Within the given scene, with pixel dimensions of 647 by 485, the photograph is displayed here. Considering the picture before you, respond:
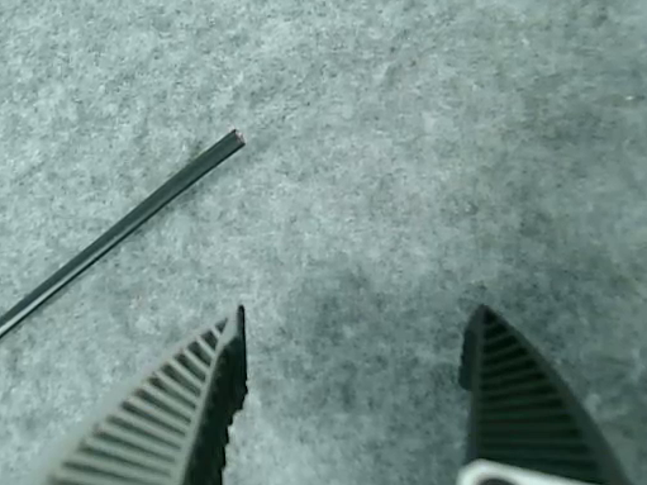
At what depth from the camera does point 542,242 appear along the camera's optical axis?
5.36 inches

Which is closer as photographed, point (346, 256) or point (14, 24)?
point (346, 256)

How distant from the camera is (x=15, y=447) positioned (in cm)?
14.9

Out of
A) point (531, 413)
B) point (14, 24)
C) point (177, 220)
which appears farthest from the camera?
point (14, 24)

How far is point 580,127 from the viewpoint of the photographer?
0.457 ft

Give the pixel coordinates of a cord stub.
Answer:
(115, 238)

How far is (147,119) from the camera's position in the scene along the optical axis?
0.162 meters

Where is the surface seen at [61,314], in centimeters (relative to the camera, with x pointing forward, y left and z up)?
(15.4, 7.2, -2.0)

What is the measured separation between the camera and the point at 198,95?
0.160 m

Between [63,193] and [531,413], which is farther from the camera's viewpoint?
[63,193]

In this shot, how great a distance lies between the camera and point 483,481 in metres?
0.078

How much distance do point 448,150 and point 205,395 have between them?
8.6 centimetres

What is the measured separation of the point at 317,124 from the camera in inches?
5.98

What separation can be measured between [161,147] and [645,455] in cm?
13.9

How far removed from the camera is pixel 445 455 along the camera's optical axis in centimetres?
13.1

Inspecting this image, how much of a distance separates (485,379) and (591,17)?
0.097m

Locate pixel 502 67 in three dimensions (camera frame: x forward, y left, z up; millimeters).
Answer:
(145, -45, 44)

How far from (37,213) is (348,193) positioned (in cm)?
9.1
